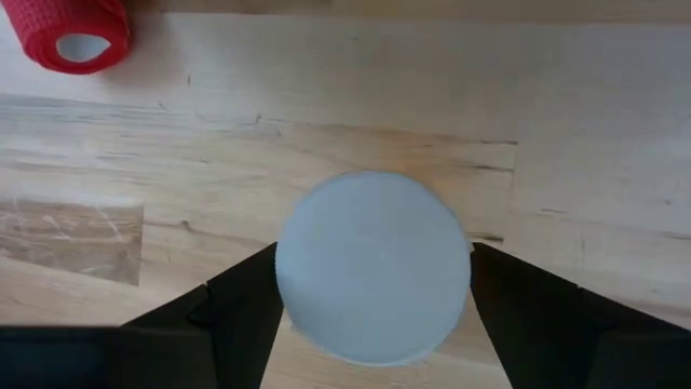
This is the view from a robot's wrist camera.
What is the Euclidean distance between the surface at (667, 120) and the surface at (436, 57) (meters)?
Around 0.082 meters, point to point.
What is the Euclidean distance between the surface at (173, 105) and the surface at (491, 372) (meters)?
Around 0.178 meters, point to point.
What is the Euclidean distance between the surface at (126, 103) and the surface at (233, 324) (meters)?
Around 0.145 meters, point to point.
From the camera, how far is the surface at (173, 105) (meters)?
The surface at (173, 105) sits about 0.160 meters away.
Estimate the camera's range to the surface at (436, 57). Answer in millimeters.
I'd estimate 134 millimeters.
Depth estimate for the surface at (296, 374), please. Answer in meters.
Looks like 0.155 meters.
